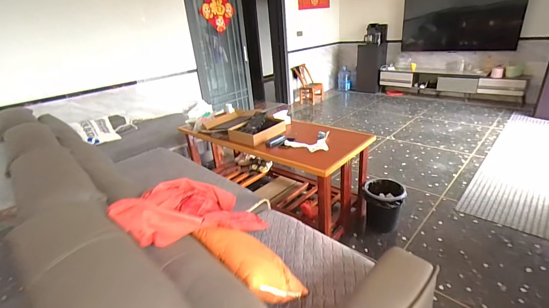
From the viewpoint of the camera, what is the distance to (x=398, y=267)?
93.4cm

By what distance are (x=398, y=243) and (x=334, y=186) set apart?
1.759 ft

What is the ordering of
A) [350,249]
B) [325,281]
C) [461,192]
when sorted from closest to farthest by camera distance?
1. [325,281]
2. [350,249]
3. [461,192]

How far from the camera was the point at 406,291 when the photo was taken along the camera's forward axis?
2.821 ft

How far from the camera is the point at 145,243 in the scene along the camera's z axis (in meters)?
0.819

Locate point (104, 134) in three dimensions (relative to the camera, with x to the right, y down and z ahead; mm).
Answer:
(-1425, -163, 2401)

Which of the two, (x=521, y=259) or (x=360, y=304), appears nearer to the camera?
(x=360, y=304)

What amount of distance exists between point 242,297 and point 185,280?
158 mm

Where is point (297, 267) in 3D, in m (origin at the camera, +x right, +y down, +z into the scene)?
(0.094, 0.462, 1.165)

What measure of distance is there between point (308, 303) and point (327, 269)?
0.167 m

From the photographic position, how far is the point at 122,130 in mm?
2571

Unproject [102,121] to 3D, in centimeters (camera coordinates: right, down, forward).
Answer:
(-148.0, -28.1, 247.3)

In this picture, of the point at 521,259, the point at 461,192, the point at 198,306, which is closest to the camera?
the point at 198,306

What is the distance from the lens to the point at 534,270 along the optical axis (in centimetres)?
149.8

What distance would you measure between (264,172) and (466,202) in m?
1.480

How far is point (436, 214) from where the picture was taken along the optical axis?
1.938 m

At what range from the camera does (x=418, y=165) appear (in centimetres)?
247.2

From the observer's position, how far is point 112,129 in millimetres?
2507

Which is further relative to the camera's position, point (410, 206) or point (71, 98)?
point (71, 98)

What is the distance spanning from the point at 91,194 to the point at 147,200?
0.188 metres

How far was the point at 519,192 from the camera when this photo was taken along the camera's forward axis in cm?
205.6

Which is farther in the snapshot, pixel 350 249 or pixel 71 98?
pixel 71 98

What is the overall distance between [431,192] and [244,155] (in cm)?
150.5
